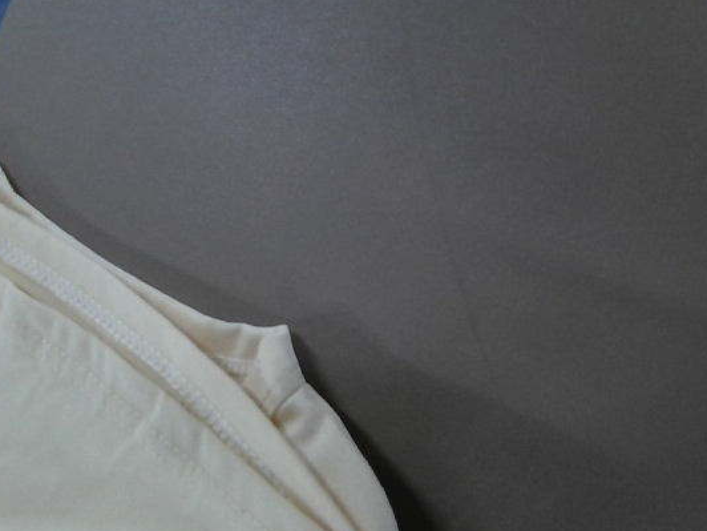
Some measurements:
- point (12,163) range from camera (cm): 24.5
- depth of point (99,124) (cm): 23.3
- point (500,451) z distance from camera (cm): 17.3
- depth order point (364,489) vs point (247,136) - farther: point (247,136)
